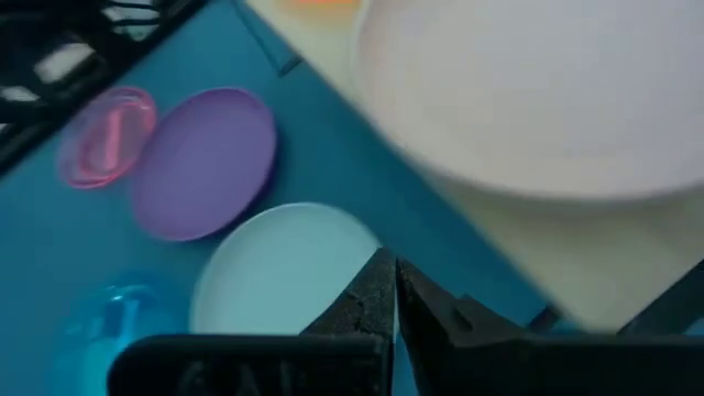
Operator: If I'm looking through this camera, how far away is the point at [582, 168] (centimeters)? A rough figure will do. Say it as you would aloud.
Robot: Fifteen centimetres.
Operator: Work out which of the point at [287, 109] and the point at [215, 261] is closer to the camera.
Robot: The point at [215, 261].
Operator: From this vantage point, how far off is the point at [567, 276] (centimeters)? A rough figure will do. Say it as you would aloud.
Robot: Sixteen centimetres.
